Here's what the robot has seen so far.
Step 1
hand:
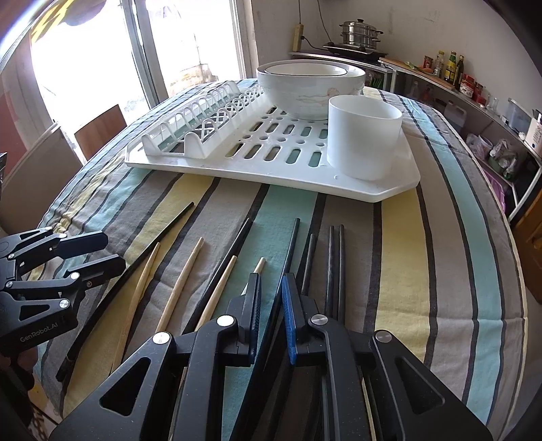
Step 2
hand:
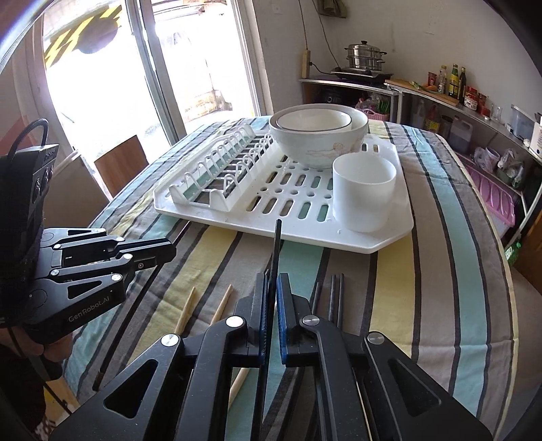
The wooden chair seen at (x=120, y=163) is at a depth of 0.891 meters.
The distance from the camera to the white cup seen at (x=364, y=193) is 0.175 meters.
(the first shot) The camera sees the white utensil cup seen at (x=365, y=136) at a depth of 0.139 meters.
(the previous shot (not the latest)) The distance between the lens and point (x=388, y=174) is 0.168 meters.
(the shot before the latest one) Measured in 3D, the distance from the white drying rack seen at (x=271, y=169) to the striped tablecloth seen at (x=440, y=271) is 0.176 meters.
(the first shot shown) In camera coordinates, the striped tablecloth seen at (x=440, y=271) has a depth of 0.124 meters.
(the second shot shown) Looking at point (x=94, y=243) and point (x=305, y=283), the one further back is point (x=305, y=283).
